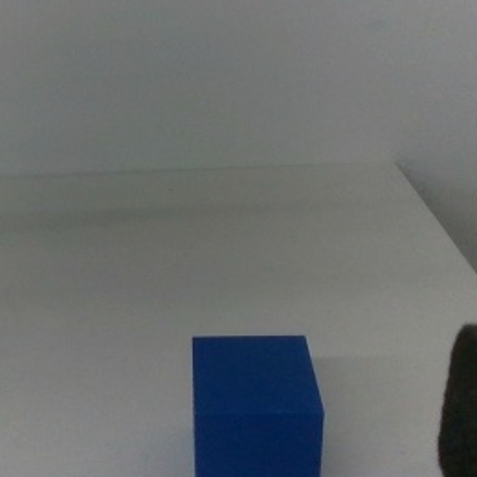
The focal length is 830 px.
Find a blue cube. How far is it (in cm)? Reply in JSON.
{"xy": [255, 393], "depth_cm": 32.5}
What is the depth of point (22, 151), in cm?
66.0
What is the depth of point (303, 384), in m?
0.330
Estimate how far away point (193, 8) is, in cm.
61.4
